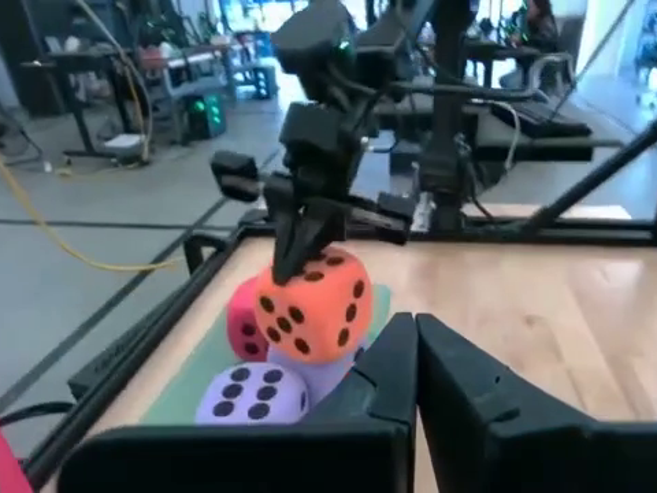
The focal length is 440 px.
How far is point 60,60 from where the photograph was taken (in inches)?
149.84

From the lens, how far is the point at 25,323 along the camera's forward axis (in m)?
2.183

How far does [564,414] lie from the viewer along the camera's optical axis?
0.057m

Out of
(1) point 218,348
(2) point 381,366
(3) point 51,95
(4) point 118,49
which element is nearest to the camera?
(2) point 381,366

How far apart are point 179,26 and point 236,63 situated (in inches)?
40.52

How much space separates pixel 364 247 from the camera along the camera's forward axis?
75.5cm

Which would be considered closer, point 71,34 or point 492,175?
point 492,175

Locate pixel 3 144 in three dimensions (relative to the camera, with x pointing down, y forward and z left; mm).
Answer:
(-1016, 4735, 3223)

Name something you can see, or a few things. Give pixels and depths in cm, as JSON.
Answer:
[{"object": "orange foam die", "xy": [315, 304], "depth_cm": 35.9}]

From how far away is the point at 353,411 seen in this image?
0.061 m

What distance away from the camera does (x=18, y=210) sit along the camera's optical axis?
3465 millimetres

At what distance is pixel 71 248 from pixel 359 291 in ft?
9.359

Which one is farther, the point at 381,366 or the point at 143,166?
the point at 143,166

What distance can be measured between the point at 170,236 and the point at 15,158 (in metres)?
2.688

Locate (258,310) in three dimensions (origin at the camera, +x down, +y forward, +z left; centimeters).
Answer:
(5.6, 39.5, 6.0)

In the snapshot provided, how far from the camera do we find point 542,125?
3.386ft

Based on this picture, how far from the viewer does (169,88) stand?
425.2cm

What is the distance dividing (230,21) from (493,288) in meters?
5.526
